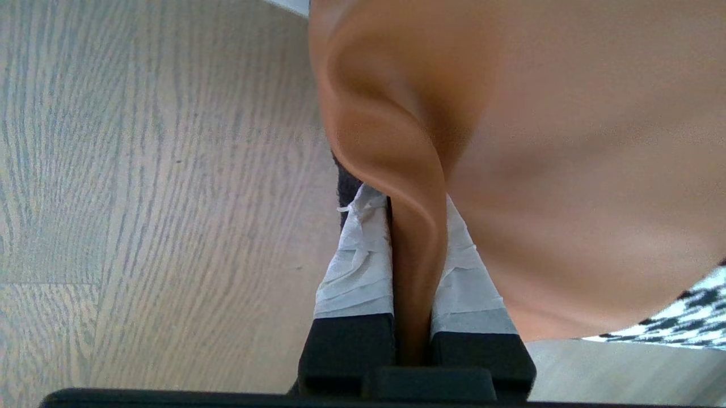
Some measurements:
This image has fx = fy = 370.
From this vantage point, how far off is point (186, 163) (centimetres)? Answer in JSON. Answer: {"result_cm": 25}
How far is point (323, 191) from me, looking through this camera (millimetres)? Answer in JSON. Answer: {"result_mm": 308}
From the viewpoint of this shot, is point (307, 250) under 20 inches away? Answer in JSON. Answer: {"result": true}
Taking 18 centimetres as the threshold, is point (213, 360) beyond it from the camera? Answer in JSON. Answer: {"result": true}
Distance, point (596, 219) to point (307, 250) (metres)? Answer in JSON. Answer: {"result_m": 0.23}
